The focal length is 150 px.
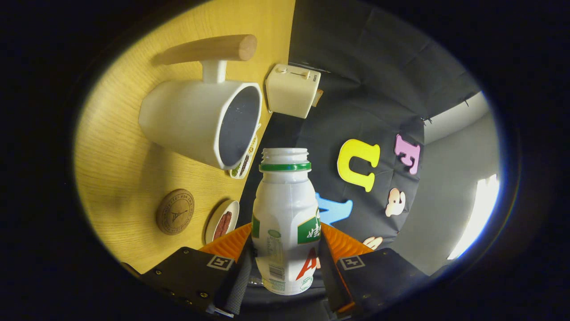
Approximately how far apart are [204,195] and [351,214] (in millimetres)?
704

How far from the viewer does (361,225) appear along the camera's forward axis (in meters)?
0.690

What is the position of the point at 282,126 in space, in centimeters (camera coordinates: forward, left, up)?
(69.3, 2.3, 22.1)

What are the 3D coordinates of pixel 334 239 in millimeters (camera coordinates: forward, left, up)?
(103, -39, -70)

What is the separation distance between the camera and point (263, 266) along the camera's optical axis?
0.108 m

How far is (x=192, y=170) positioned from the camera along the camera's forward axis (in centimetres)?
20.4

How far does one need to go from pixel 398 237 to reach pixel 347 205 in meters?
0.615

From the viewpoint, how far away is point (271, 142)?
0.688 m

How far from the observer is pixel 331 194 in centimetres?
69.0

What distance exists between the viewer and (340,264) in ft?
0.217

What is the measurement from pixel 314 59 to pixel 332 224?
1019 mm

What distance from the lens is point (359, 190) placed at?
69.7cm

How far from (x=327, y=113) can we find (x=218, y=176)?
2.095 ft

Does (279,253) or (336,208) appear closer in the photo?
(279,253)

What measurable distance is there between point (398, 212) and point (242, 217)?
0.949 metres

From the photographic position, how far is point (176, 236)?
0.532ft

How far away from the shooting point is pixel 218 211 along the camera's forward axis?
11.89 inches

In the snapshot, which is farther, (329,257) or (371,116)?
(371,116)

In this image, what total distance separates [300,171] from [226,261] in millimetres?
88

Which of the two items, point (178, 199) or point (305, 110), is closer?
point (178, 199)

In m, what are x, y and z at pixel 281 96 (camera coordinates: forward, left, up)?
(0.388, 0.019, 0.237)

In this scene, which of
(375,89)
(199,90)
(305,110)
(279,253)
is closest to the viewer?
(199,90)

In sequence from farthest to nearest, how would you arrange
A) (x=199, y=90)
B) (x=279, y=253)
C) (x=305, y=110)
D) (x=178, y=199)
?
1. (x=305, y=110)
2. (x=178, y=199)
3. (x=279, y=253)
4. (x=199, y=90)
